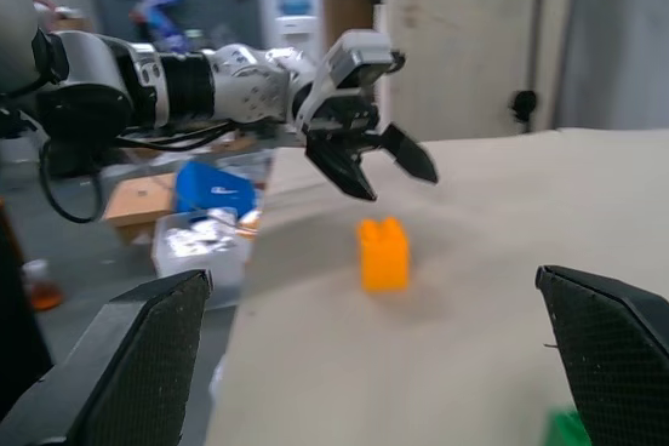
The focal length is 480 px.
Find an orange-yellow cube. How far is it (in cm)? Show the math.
Pixel: (383, 249)
Edge pixels: (381, 223), (386, 290)
Apparent size = sqrt((386 - 381)^2 + (290 - 223)^2) = 67 px
True size ≈ 4.6 cm
Distance = focal length * true size / apparent size = 480 * 4.6 / 67 = 33.0 cm
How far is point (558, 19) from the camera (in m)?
1.103
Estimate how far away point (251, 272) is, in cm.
35.8
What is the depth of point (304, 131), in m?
0.392
